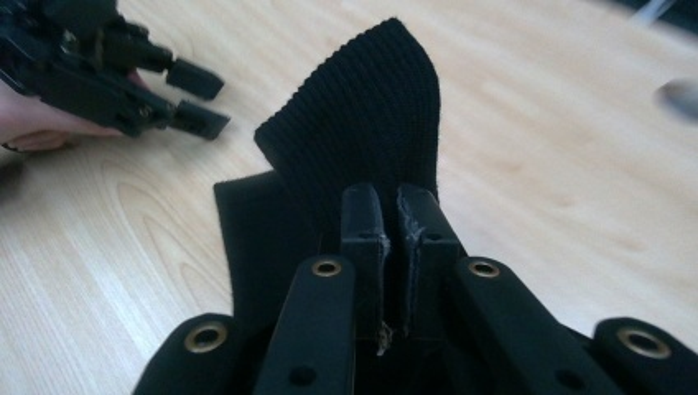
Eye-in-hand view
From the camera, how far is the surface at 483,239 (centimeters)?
24.5 centimeters
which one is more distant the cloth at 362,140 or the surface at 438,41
the surface at 438,41
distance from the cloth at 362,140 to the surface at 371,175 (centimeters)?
1.0 centimeters
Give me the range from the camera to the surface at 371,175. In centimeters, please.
10.6 centimeters
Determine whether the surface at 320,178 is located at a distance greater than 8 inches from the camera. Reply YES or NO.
NO
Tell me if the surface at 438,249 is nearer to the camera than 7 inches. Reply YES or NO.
YES
